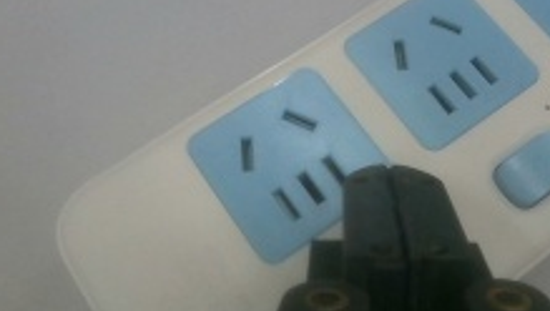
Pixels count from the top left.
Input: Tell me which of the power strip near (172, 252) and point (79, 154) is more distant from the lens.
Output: point (79, 154)
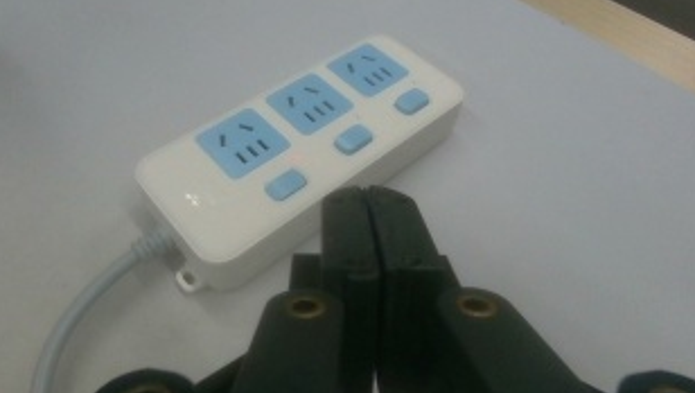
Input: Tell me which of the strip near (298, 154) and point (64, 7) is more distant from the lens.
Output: point (64, 7)
